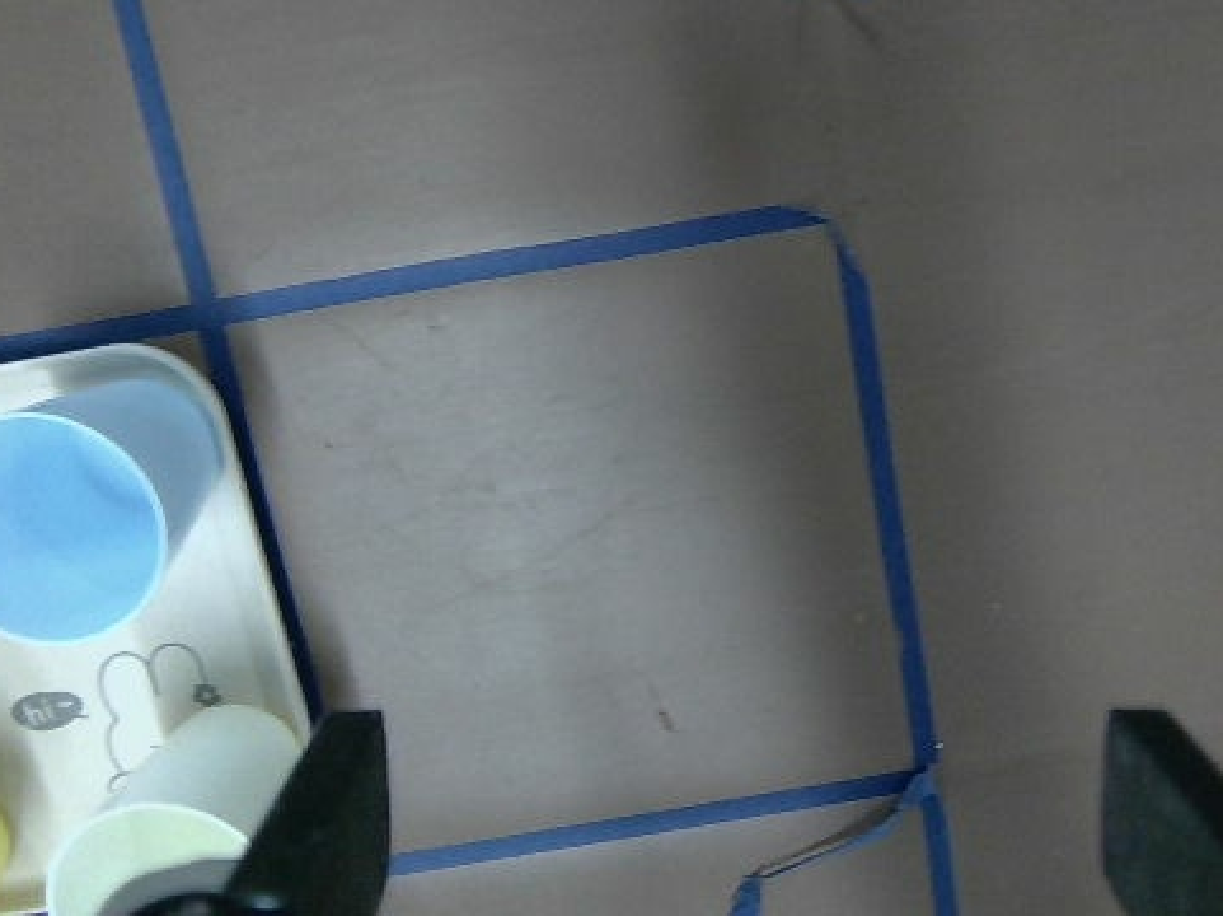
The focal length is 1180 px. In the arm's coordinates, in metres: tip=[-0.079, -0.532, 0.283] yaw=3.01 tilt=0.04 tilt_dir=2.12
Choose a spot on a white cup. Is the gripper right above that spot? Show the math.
White cup: pixel (191, 807)
Where the gripper would land: (682, 350)
Error right in the picture ≈ -0.167 m
Error up in the picture ≈ -0.136 m
Picture right, in the arm's axes = (cos(yaw), sin(yaw)) = (cos(3.01), sin(3.01)) = (-0.991, 0.131)
Picture up, in the arm's axes = (-sin(yaw), cos(yaw)) = (-0.131, -0.991)
Move = error right × picture right + error up × picture up = -0.167 × (-0.991, 0.131) + (-0.136) × (-0.131, -0.991) = (0.183, 0.113) m
New position = tip + move = (-0.079, -0.532) + (0.183, 0.113) = (0.104, -0.419) m
Length of the move = √(0.183² + 0.113²) = 0.215 m
Lined up (within 0.02 m)? 0.215 ≥ 0.02, so no
